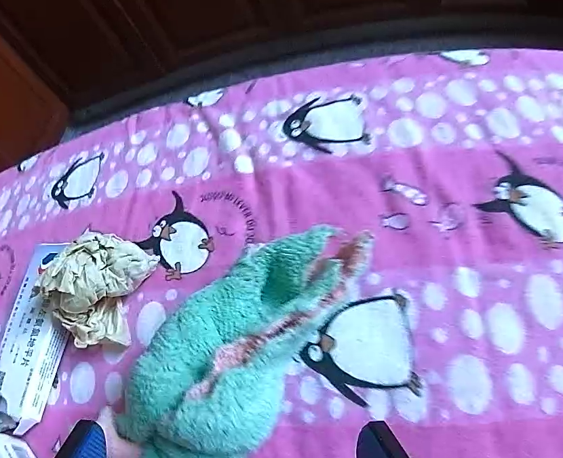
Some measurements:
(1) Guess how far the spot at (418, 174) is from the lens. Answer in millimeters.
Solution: 211 millimeters
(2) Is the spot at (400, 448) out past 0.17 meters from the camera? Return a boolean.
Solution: false
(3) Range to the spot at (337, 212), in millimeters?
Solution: 211 millimeters
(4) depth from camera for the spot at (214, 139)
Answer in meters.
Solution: 0.271 meters
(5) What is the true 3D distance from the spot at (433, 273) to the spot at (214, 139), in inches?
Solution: 6.4 inches
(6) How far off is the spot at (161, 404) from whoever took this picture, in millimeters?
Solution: 133 millimeters
